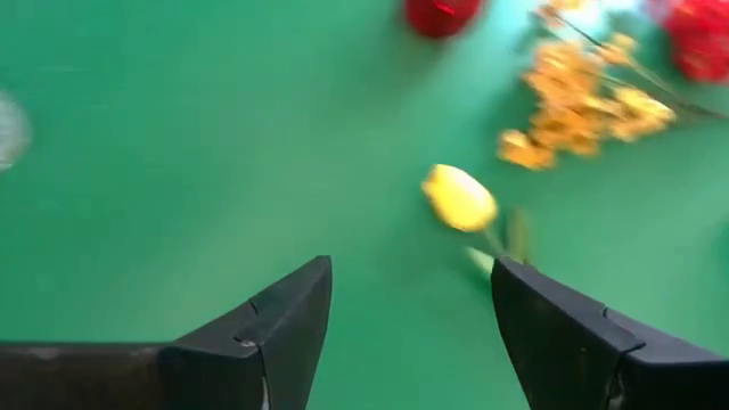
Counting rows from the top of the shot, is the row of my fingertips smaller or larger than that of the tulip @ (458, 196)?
Larger.
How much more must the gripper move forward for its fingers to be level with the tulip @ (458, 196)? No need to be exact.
6 in.
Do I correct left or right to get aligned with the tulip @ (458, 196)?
Right.
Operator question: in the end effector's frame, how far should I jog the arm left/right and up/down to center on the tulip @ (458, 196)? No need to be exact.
2 in to the right, then 1 in down.
